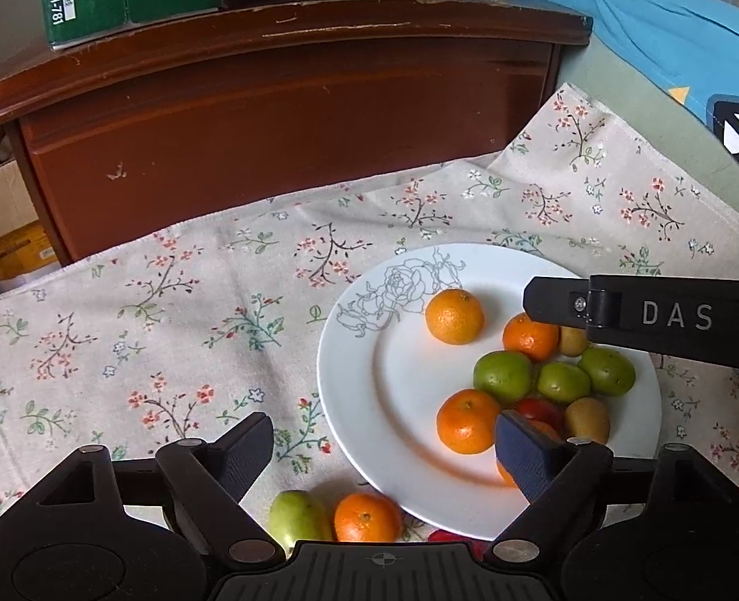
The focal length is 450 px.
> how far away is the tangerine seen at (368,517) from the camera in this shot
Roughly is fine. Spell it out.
seven inches
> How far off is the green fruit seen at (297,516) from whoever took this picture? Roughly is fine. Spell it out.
seven inches
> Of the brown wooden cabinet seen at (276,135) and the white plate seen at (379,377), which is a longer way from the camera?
the brown wooden cabinet
